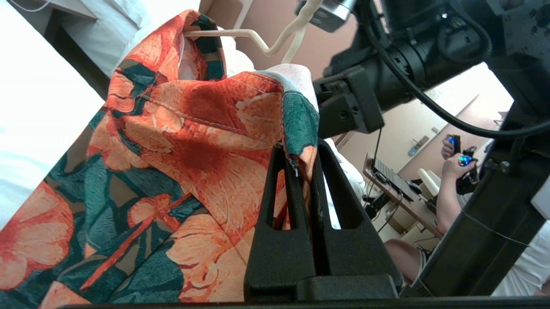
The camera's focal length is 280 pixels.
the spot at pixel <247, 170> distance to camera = 170mm
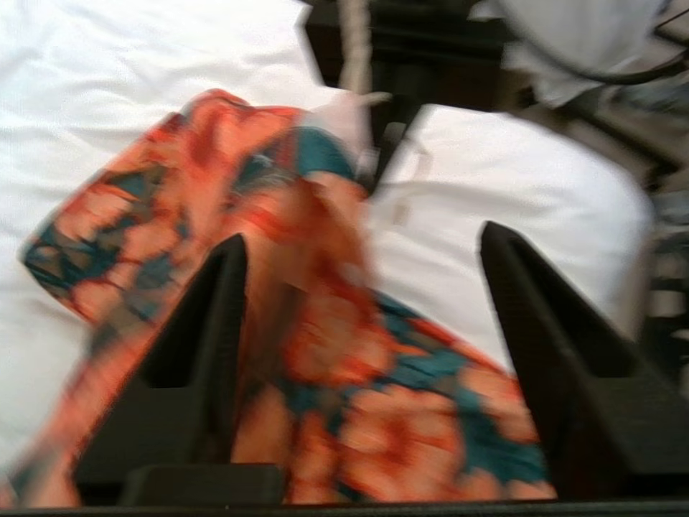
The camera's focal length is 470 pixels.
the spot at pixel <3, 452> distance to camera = 337mm
